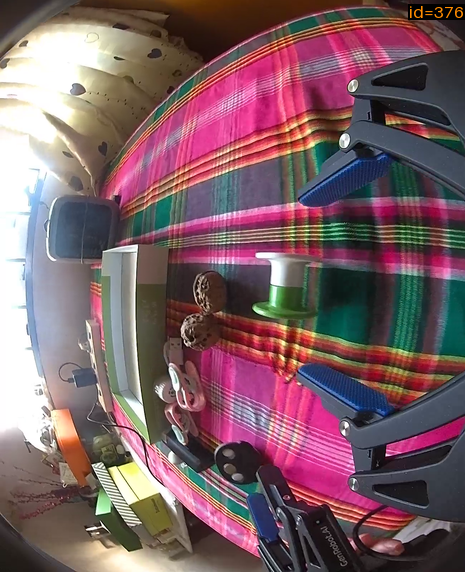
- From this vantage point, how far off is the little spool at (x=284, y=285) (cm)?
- 10.3 centimetres, roughly.
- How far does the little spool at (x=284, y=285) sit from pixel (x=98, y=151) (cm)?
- Straight line: 64.3 centimetres.
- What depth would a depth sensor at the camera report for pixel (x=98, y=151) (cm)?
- Its depth is about 42.6 centimetres.
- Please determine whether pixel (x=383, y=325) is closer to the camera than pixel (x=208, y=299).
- Yes.
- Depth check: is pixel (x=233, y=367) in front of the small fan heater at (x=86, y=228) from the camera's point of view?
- Yes.
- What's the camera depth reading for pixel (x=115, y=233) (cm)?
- About 33.4 centimetres from the camera.
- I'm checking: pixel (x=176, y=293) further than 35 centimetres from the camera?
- No.
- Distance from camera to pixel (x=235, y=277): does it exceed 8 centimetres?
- Yes.
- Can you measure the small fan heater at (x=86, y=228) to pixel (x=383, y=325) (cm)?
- 39.7 centimetres
